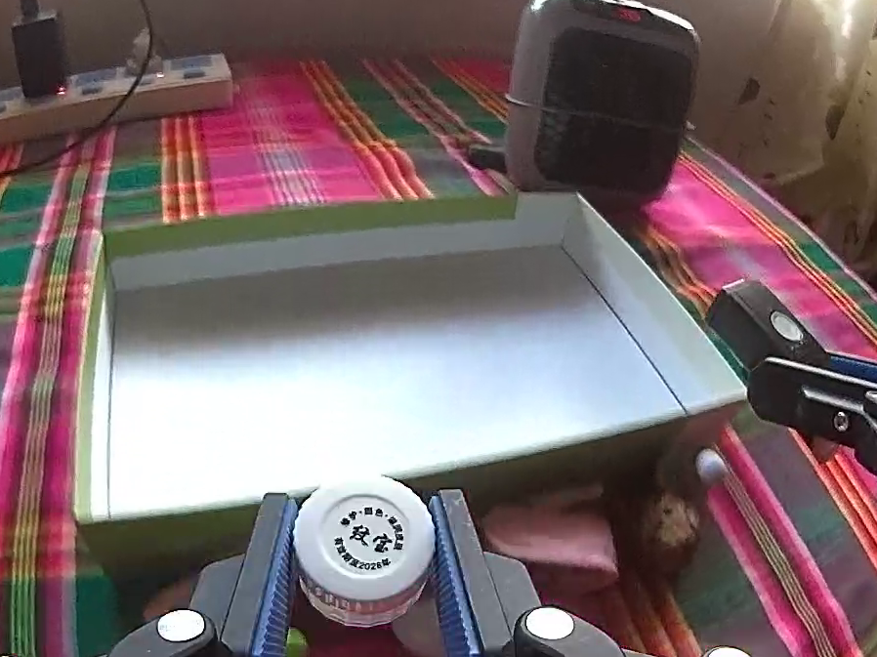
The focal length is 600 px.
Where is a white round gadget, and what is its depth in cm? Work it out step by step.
Position in the image: (363, 536)
Endpoints: (297, 565), (433, 541)
Size in pixels = sqrt((433 - 297)^2 + (565 - 541)^2) = 138 px
Real size: about 2.5 cm
Distance = focal length * real size / size in pixels = 600 * 2.5 / 138 = 10.9 cm
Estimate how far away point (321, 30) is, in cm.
54.8
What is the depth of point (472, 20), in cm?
56.6
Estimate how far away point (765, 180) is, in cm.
67.7
